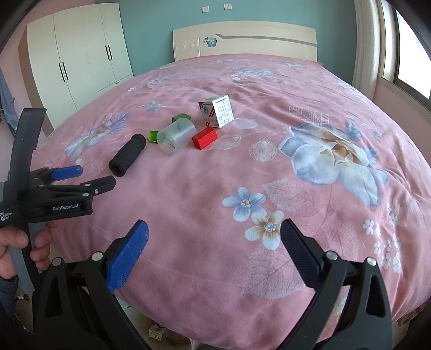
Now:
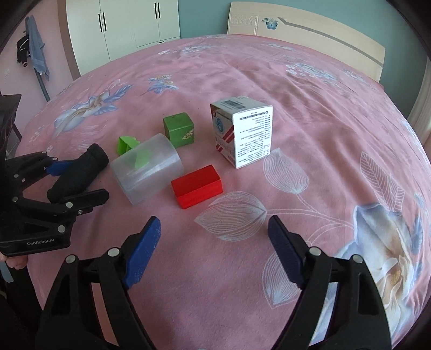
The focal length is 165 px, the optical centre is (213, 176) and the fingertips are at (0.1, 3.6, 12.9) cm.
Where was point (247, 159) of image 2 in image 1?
[224, 122]
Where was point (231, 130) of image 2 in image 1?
[212, 109]
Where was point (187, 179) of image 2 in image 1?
[199, 134]
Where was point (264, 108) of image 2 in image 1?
[224, 96]
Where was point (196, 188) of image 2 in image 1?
[205, 135]
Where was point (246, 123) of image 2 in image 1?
[219, 104]
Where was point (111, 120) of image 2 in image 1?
[128, 132]
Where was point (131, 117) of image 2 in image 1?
[143, 127]
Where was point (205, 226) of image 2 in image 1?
[215, 149]
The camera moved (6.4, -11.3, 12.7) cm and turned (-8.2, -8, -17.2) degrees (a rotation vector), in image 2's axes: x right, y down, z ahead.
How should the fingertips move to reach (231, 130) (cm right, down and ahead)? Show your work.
Same point in image 1: (212, 109)
Lens distortion: too large to triangulate
Estimated depth: about 13.4 cm
Right of the camera = (x - centre x) * depth / focal length = (231 - 213) * 13.4 / 165 = 1.5 cm
Down from the camera = (y - centre y) * depth / focal length = (130 - 176) * 13.4 / 165 = -3.7 cm
From the fingertips = (right, down, depth) - fingertips = (1.5, -3.7, 13.4) - (0.1, 3.6, 12.9) = (1.4, -7.3, 0.5) cm
Between the fingers? no
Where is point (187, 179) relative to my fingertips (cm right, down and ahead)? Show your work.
Same point in image 1: (199, 134)
Lens distortion: small
Without the rotation = (199, 134) rotated by (8.2, 8, 17.2) degrees = (239, 109)
Disparity in y = 109 - 179 = -70 px
Pixels from centre = 109 - 176 = -67 px
Depth = (focal length * move down - pixels from centre * move ahead) / disparity = (165 * (-11.3) - (-67) * 12.7) / (-70) = (-1864.5 - (-850.9)) / (-70) = -1013.6 / (-70) = 14.5 cm
Right of the camera = (x - centre x) * depth / focal length = (187 - 213) * 14.5 / 165 = -2.3 cm
Down from the camera = (y - centre y) * depth / focal length = (179 - 176) * 14.5 / 165 = 0.3 cm
From the fingertips = (right, down, depth) - fingertips = (-2.3, 0.3, 14.5) - (0.1, 3.6, 12.9) = (-2.4, -3.3, 1.6) cm
Between the fingers? no
